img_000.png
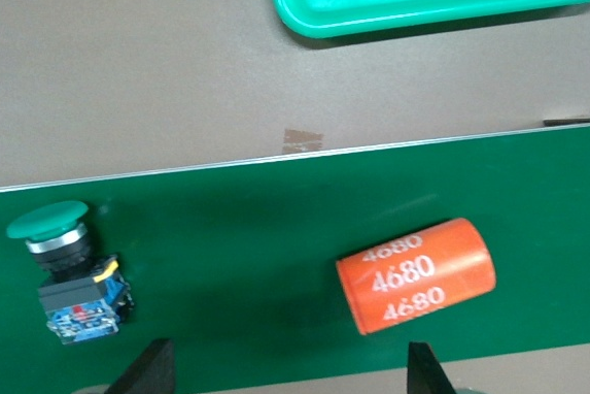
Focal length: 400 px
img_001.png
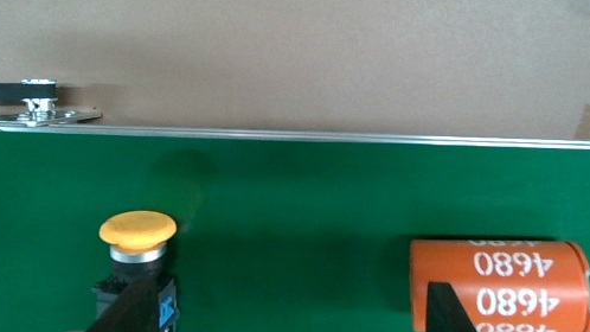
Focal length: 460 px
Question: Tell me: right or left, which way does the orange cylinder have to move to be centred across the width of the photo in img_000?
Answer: left

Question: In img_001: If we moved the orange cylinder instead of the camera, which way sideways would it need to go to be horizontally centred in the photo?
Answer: left

